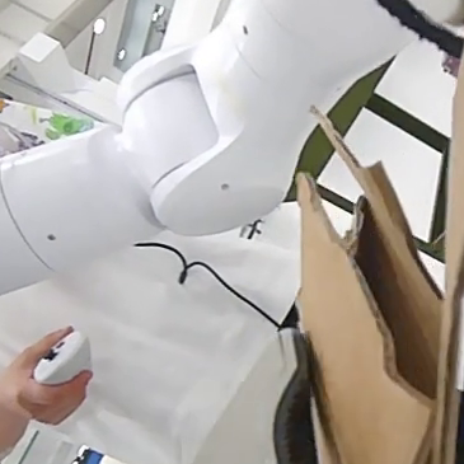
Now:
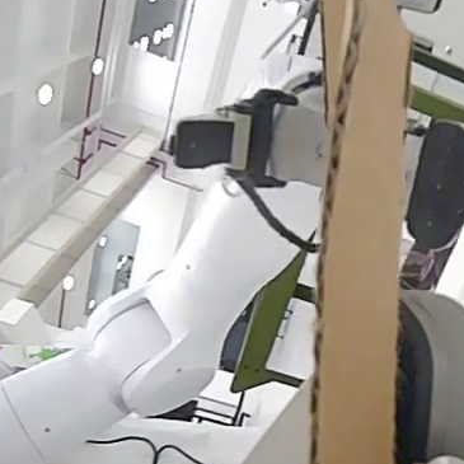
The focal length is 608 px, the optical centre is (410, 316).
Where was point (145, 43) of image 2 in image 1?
out of view
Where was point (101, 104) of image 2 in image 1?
out of view
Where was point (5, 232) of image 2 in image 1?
out of view
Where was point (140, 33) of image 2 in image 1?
out of view
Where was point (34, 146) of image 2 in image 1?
out of view
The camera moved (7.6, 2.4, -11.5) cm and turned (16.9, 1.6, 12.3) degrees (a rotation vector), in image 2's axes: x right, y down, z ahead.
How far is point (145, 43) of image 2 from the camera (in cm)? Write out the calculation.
In image 1: out of view, so can't triangulate
Depth by eye ≈ 596.0 cm
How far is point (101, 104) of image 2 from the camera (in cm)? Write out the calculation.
In image 1: out of view, so can't triangulate
Depth by eye ≈ 614.9 cm
